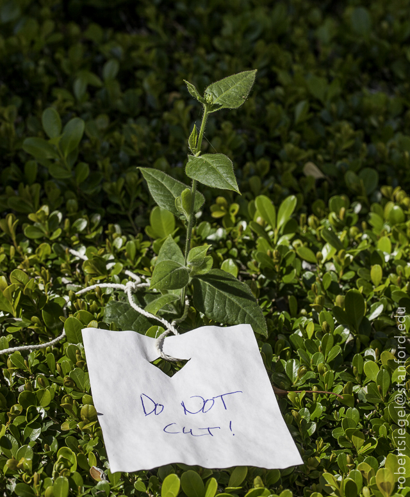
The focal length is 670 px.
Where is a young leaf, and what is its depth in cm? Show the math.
Pixel: (227, 300)
Edge pixels: (193, 278), (266, 328)
Apparent size = √((266 − 193)² + (328 − 278)²) = 88 px
Physical size ≈ 6.1 cm
Distance from the camera = focal length × physical size / apparent size = 670 × 6.1 / 88 = 46.4 cm
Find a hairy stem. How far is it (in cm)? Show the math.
Pixel: (192, 205)
Edge pixels: (180, 307), (205, 105)
Apparent size = √((205 − 180)² + (307 − 105)²) = 204 px
Physical size ≈ 13.7 cm
Distance from the camera = focal length × physical size / apparent size = 670 × 13.7 / 204 = 45.0 cm
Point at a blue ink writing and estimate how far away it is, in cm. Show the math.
Pixel: (205, 401)
Edge pixels: (184, 410), (242, 392)
Apparent size = √((242 − 184)² + (410 − 392)²) = 61 px
Physical size ≈ 3.8 cm
Distance from the camera = focal length × physical size / apparent size = 670 × 3.8 / 61 = 41.7 cm
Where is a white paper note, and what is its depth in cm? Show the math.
Pixel: (186, 401)
Edge pixels: (90, 376), (286, 428)
Apparent size = √((286 − 90)² + (428 − 376)²) = 203 px
Physical size ≈ 12.7 cm
Distance from the camera = focal length × physical size / apparent size = 670 × 12.7 / 203 = 41.9 cm
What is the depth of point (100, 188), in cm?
59.9
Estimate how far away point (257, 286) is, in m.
0.509
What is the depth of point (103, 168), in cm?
60.5
